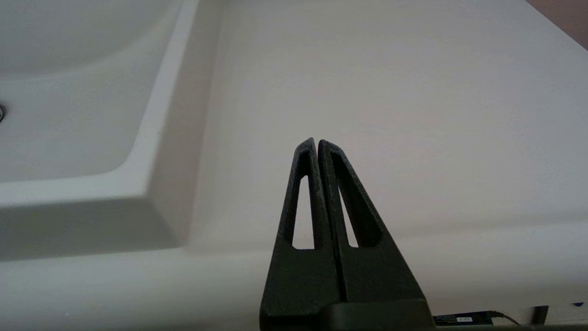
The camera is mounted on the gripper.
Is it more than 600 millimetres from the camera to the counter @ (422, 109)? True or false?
False
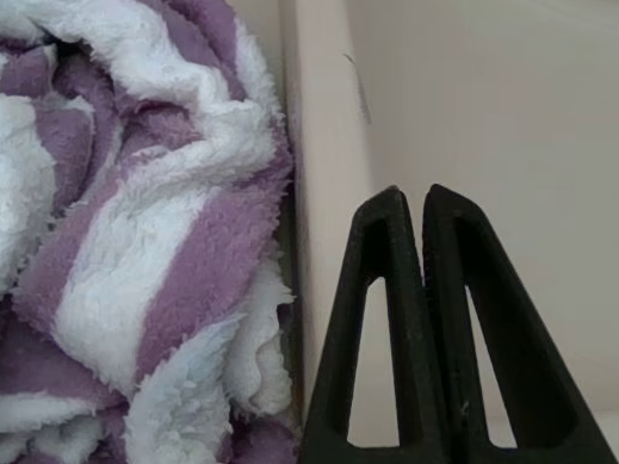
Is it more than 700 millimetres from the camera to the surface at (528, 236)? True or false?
False
